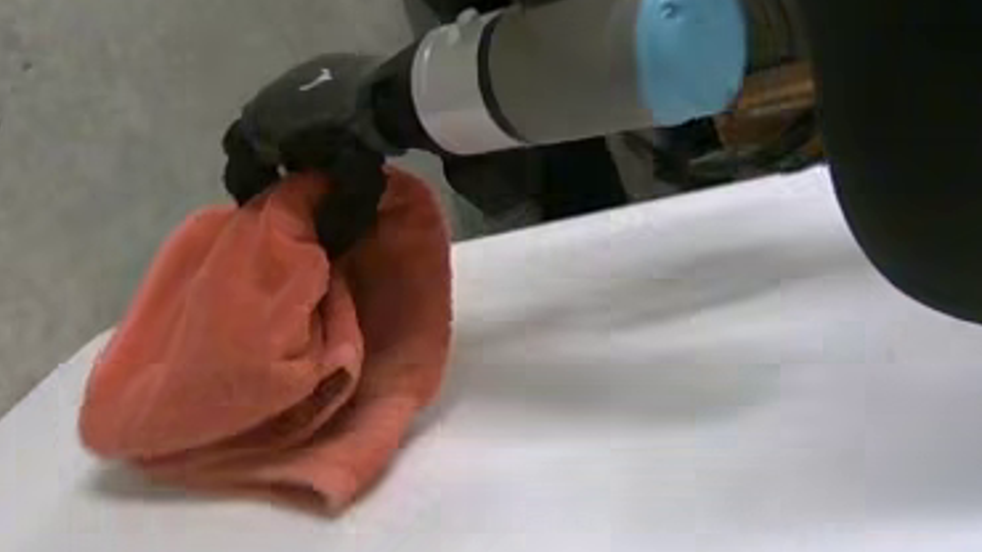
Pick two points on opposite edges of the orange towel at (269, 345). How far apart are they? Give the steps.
Real size ≈ 17.8 cm
Edges: (246, 492), (298, 175)
Size in the image = √((298 - 246)² + (492 - 175)²) = 321 px
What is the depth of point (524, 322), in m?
0.629
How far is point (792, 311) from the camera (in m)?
0.527
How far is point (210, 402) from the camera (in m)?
0.549
